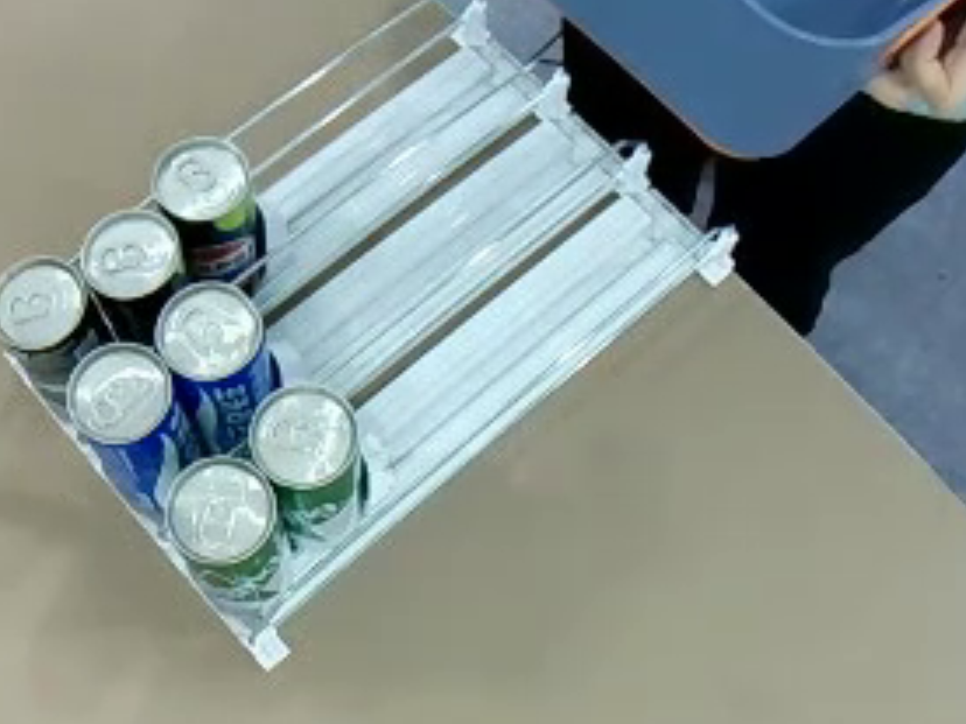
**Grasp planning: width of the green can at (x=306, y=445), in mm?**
44 millimeters

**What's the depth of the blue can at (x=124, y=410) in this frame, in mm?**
582 millimeters

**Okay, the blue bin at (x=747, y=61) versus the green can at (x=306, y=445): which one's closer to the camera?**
the blue bin

